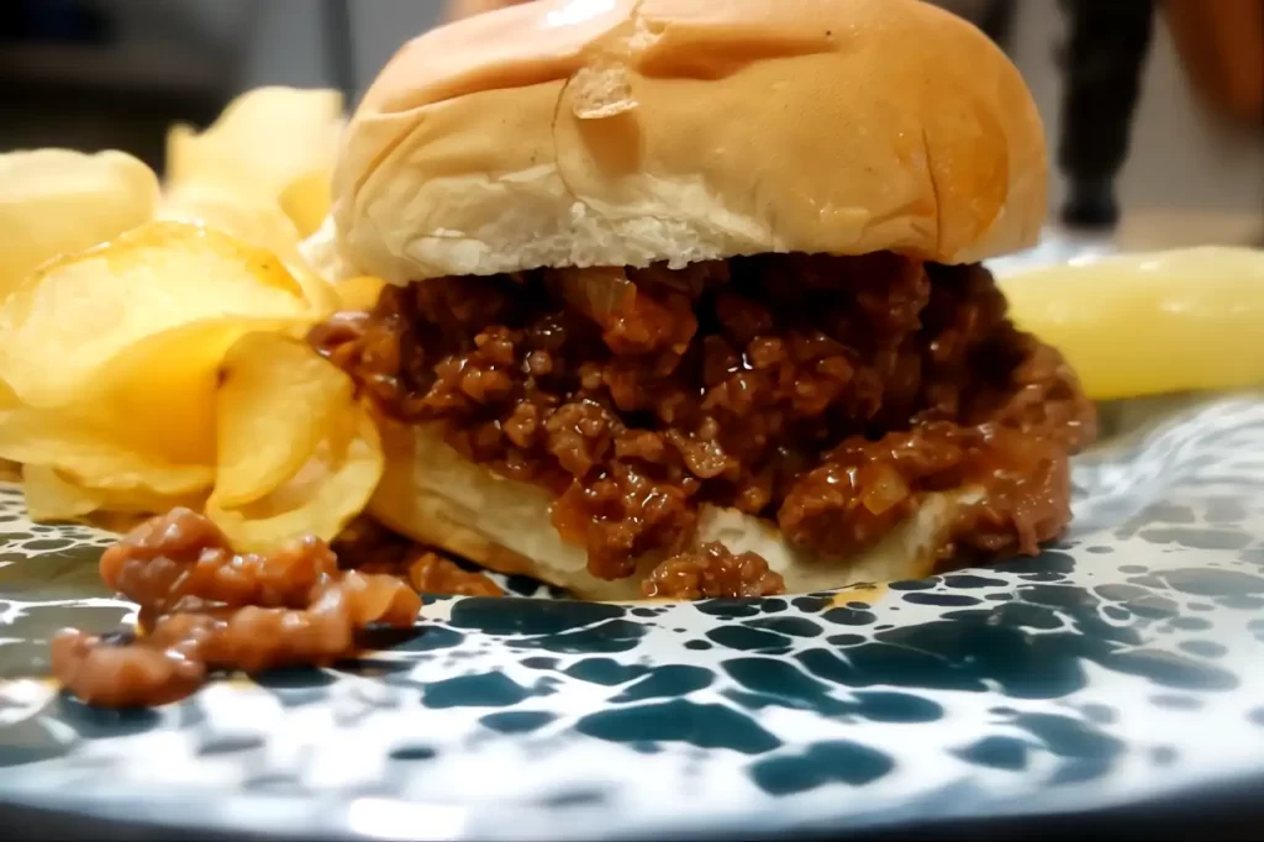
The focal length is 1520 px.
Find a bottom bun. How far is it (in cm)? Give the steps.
Position in the image: (541, 554)
Edge pixels: (369, 504), (931, 564)
Size in the image = sqrt((931 - 369)^2 + (564 - 504)^2) = 565 px
Physical size: about 8.1 cm
Depth = focal length * physical size / size in the image = 1520 * 8.1 / 565 = 21.8 cm
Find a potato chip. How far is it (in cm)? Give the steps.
Position in the image: (290, 448)
Edge pixels: (286, 338), (293, 538)
Size in the image = sqrt((293 - 286)^2 + (538 - 338)^2) = 200 px
Physical size: about 2.8 cm
Depth = focal length * physical size / size in the image = 1520 * 2.8 / 200 = 21.3 cm
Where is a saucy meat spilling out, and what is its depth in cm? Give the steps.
Position in the image: (733, 405)
Edge pixels: (316, 341), (1094, 430)
Size in the image = sqrt((1094 - 316)^2 + (430 - 341)^2) = 783 px
Physical size: about 10.8 cm
Depth = focal length * physical size / size in the image = 1520 * 10.8 / 783 = 21.0 cm
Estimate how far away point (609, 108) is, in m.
0.195
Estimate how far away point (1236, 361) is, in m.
0.268
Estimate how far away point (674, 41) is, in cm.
19.5
